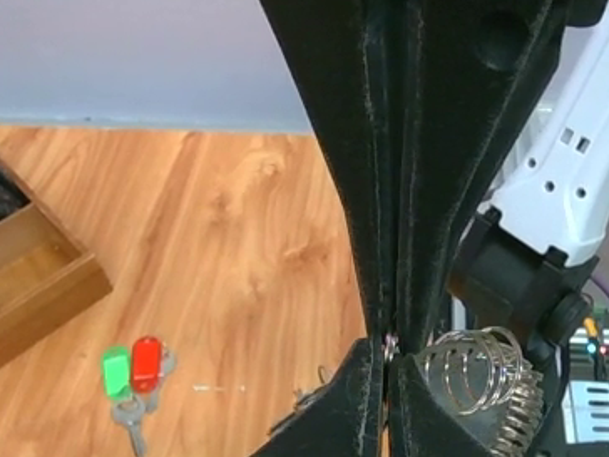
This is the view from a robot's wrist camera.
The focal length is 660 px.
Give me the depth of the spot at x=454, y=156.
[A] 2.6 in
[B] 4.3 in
B

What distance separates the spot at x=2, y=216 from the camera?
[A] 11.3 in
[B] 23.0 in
B

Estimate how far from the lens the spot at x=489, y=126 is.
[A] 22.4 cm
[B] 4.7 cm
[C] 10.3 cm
C

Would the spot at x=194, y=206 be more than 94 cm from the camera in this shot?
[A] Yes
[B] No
B

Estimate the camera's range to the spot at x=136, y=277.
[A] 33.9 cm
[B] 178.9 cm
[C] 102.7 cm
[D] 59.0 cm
D

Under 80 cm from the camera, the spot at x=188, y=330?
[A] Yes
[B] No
A

